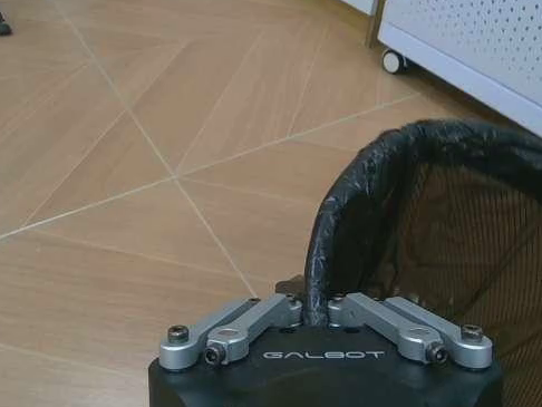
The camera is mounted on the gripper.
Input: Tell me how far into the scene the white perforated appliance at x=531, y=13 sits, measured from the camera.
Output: roughly 24.1 in
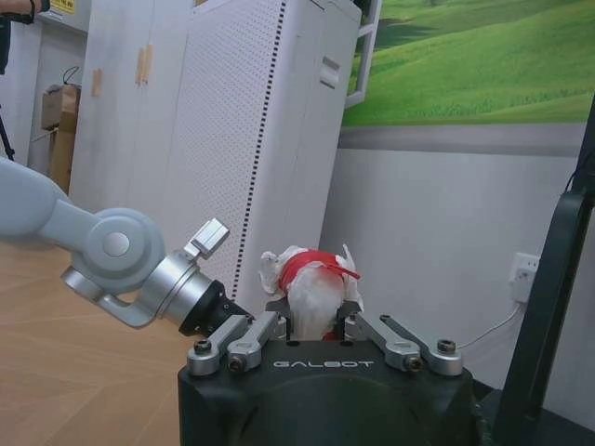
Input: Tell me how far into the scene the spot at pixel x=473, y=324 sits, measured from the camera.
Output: roughly 40.3 in
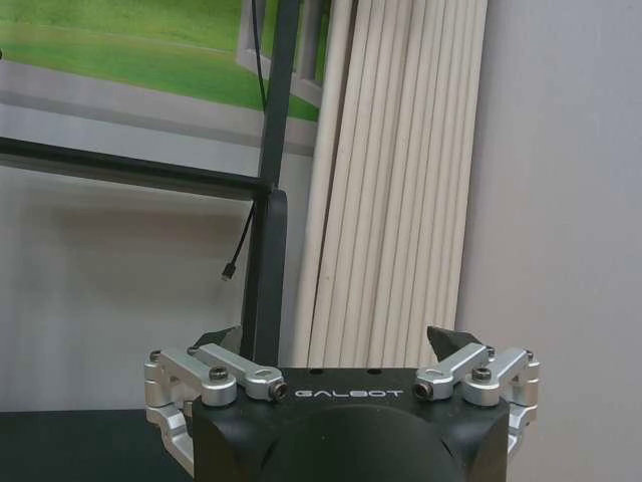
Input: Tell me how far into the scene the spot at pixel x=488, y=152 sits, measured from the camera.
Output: roughly 35.2 in
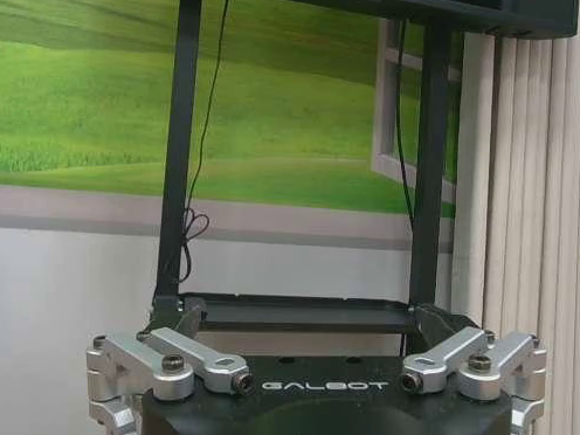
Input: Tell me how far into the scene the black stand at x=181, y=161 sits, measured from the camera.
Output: roughly 32.5 in
